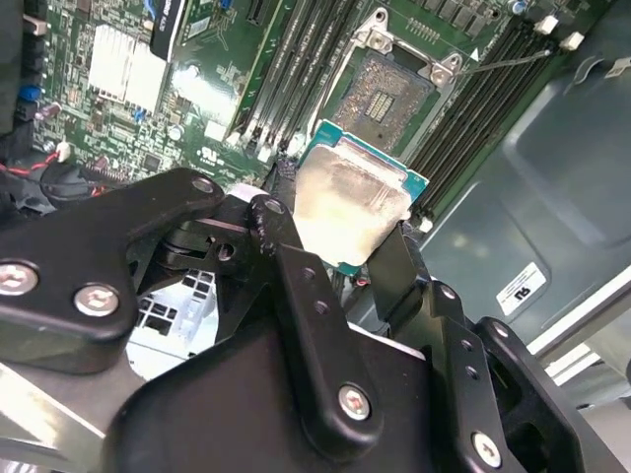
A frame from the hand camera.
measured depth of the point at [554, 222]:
21.0 cm
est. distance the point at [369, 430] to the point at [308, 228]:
9.4 cm
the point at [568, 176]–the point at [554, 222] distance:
2.8 cm
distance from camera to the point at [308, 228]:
14.7 cm
